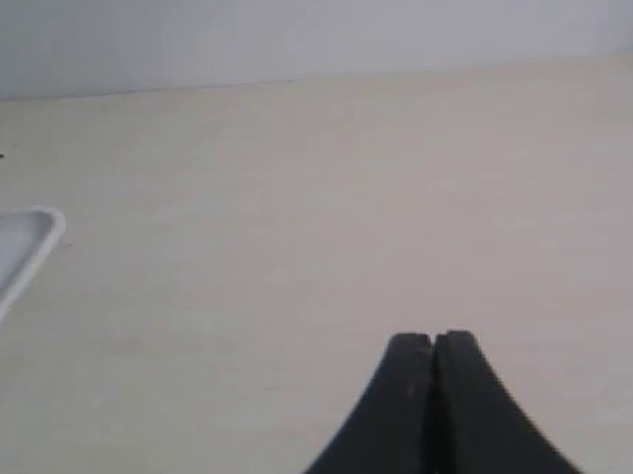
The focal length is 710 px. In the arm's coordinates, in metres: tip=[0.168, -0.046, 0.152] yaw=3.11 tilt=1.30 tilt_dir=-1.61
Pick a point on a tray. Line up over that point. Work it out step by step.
Tray: at (5, 259)
Where the gripper would land: below the image
Gap right in the image ≈ -0.249 m
Gap up in the image ≈ 0.261 m
Image right, in the arm's axes = (cos(yaw), sin(yaw)) = (cos(3.11), sin(3.11)) = (-1.000, 0.032)
Image up, in the arm's axes = (-sin(yaw), cos(yaw)) = (-0.032, -1.000)
Move = gap right × image right + gap up × image up = -0.249 × (-1.000, 0.032) + 0.261 × (-0.032, -1.000) = (0.241, -0.269) m
Target = tip + move = (0.168, -0.046) + (0.241, -0.269) = (0.409, -0.315) m
Length of the move = √(0.241² + (-0.269)²) = 0.361 m
Lined up before the move (within 0.02 m)? 0.361 ≥ 0.02, so no
